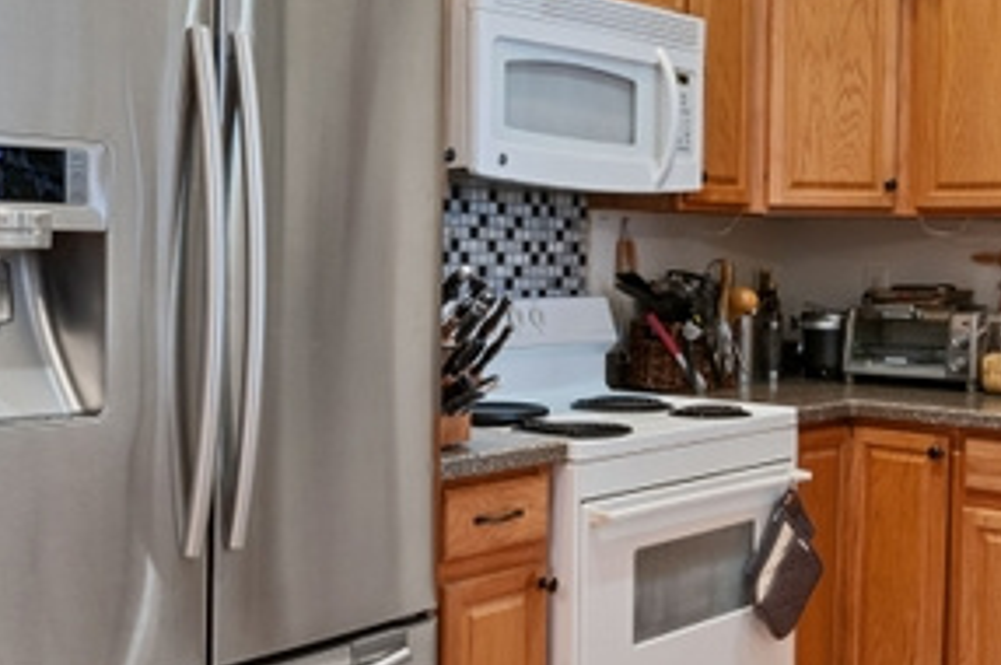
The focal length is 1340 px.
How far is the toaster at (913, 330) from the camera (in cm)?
370.9
